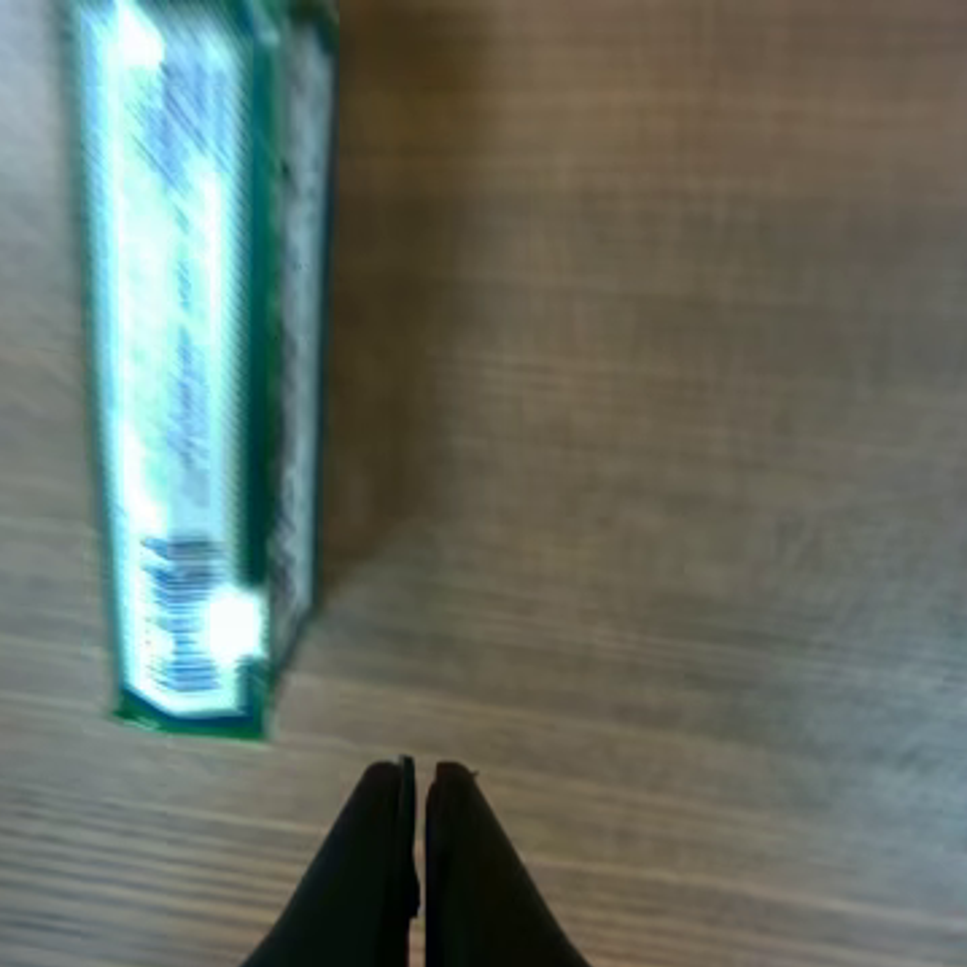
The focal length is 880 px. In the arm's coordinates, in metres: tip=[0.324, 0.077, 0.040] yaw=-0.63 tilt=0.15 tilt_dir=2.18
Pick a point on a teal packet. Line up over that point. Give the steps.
Teal packet: pixel (206, 71)
Where the gripper would land: (462, 579)
Gap right in the image ≈ -0.024 m
Gap up in the image ≈ 0.074 m
Image right, in the arm's axes = (cos(yaw), sin(yaw)) = (cos(-0.63), sin(-0.63)) = (0.808, -0.589)
Image up, in the arm's axes = (-sin(yaw), cos(yaw)) = (0.589, 0.808)
Move = gap right · image right + gap up · image up = -0.024 · (0.808, -0.589) + 0.074 · (0.589, 0.808) = (0.024, 0.074) m
New position = tip + move = (0.324, 0.077) + (0.024, 0.074) = (0.348, 0.151) m
Length of the move = √(0.024² + 0.074²) = 0.078 m
Lined up before moving (within 0.02 m)? 0.078 ≥ 0.02, so no
